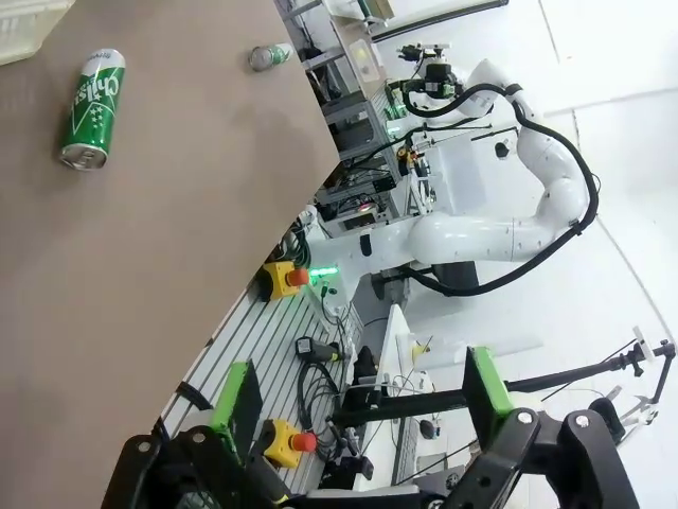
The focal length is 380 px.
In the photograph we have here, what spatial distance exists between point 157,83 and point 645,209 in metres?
4.05

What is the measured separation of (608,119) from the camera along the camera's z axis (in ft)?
9.48

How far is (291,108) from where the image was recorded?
84.1 cm

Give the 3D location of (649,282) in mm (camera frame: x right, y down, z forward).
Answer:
(2382, 167, 2275)

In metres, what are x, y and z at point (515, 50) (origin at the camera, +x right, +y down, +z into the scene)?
(1.552, -1.871, 2.814)

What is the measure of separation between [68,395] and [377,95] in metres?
2.67

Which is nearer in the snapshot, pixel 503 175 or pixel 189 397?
pixel 189 397

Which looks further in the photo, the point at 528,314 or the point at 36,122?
the point at 528,314

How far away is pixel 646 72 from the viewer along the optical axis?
2426 millimetres

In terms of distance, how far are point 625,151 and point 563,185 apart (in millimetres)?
3372

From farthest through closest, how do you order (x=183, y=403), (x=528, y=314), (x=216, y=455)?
(x=528, y=314) > (x=183, y=403) > (x=216, y=455)

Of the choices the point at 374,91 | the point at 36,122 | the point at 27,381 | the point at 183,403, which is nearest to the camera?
the point at 27,381

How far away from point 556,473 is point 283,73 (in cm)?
92.7

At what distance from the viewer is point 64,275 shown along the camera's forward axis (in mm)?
295

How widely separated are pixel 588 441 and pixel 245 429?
0.347 ft

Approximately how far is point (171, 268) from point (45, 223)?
17.0 cm

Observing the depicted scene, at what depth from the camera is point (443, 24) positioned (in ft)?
9.54

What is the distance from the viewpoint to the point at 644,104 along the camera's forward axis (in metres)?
2.65

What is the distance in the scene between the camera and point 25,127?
26.6 cm

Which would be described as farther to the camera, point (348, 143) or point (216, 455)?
point (348, 143)

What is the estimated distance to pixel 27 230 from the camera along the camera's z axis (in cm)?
26.3

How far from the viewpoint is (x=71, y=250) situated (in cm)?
30.7

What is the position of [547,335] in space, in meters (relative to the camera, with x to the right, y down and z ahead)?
(1.499, 0.543, 2.481)
